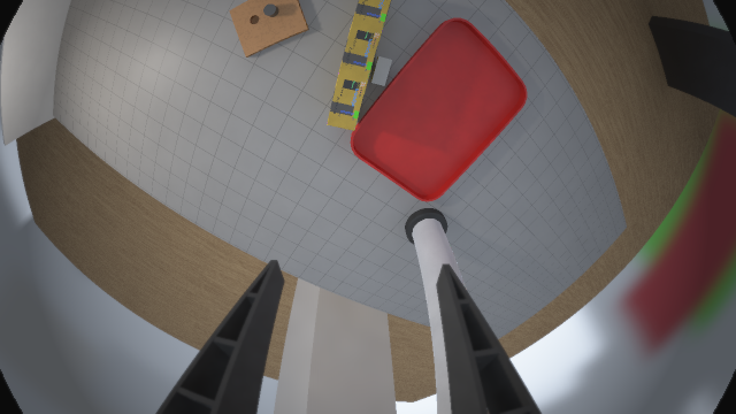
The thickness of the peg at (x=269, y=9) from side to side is 2 centimetres.
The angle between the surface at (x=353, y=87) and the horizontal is 0°.
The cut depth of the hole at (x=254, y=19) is 1 centimetre.
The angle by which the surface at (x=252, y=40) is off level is 0°.
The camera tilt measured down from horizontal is 57°.
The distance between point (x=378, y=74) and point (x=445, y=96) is 12 centimetres.
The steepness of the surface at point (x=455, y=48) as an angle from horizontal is 0°.
